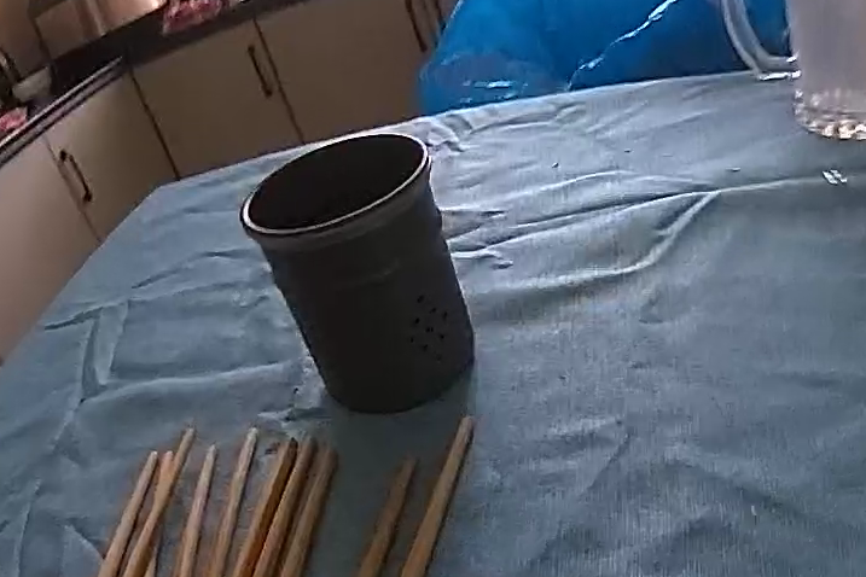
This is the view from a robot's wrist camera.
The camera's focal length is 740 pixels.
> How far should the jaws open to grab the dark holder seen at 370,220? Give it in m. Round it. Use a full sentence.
The breadth of the dark holder seen at 370,220 is about 0.07 meters.
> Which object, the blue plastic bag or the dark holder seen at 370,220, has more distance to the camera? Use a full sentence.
Depth comparison of the blue plastic bag and the dark holder seen at 370,220: the farther is the blue plastic bag.
